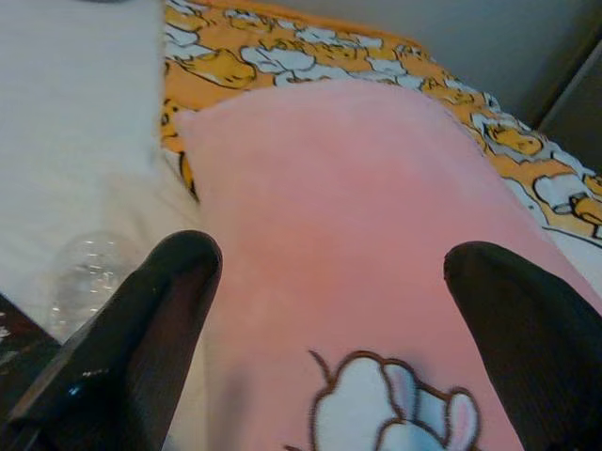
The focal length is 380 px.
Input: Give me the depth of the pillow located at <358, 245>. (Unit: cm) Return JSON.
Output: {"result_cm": 19.9}
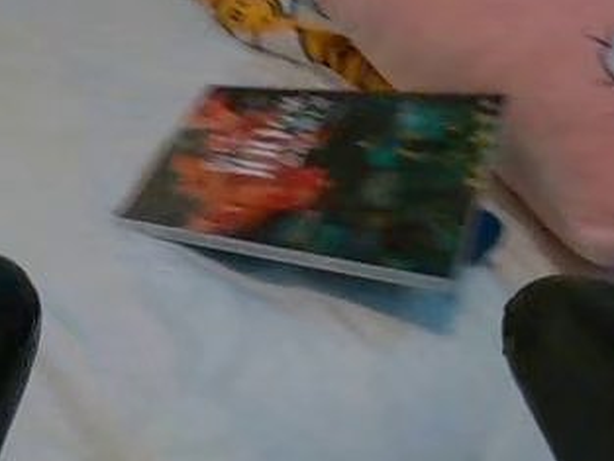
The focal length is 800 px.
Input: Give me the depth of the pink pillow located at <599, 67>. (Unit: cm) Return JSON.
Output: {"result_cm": 49.6}
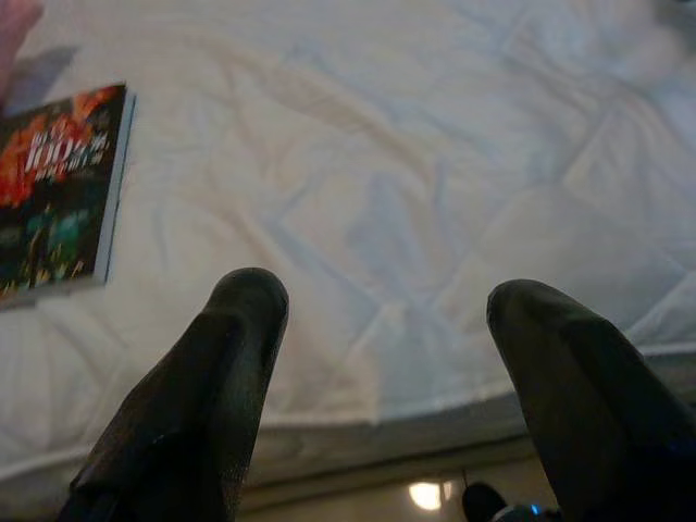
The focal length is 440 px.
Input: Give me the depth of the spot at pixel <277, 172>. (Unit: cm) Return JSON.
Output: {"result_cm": 32.5}
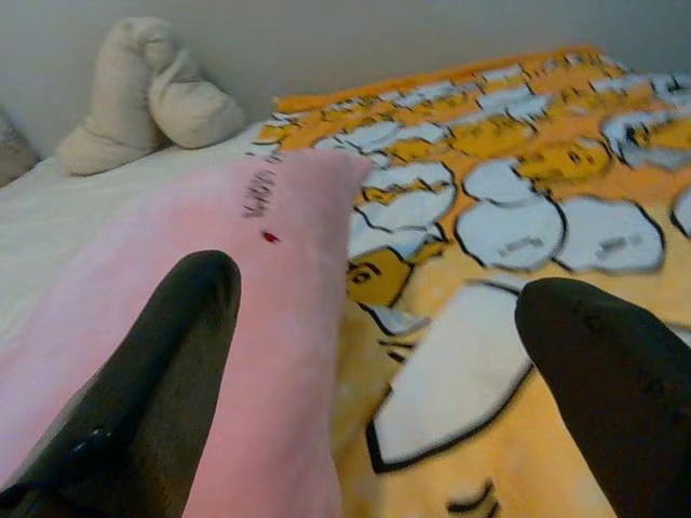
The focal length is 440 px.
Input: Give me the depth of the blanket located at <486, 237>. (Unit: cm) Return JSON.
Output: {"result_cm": 44.0}
